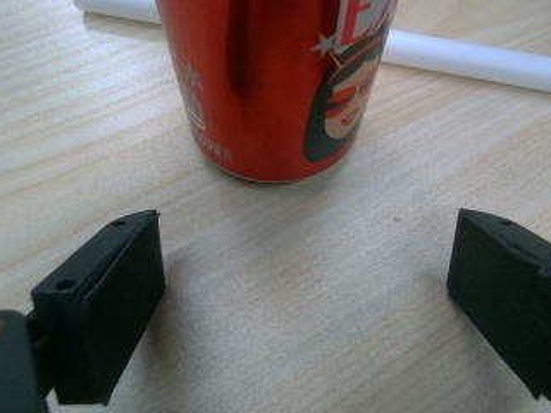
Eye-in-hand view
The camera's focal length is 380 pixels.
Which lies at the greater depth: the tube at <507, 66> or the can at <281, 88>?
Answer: the tube
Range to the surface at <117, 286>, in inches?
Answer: ~2.7 inches
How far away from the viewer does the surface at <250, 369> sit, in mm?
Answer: ~93 millimeters
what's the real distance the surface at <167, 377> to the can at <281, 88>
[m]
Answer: ~0.074 meters
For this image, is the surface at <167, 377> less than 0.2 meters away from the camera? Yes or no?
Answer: yes
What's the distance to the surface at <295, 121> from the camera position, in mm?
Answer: ~91 millimeters
